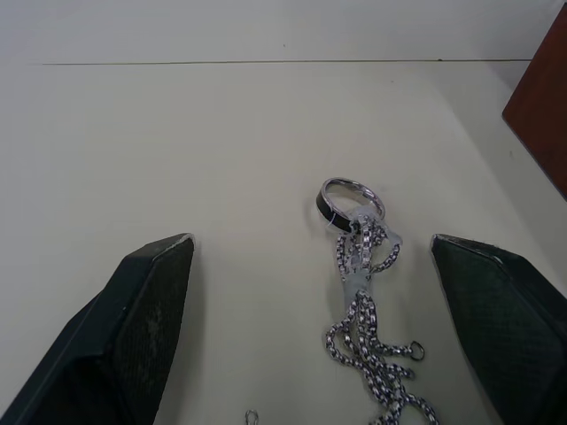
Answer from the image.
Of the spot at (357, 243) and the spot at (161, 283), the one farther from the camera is the spot at (357, 243).
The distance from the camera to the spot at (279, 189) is 12.1 centimeters.
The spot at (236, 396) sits 7.9 centimeters from the camera.
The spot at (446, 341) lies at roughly 8.9 centimeters from the camera.
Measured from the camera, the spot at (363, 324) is 8.9 centimeters away.
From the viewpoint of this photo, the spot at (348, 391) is 8.0 centimeters away.
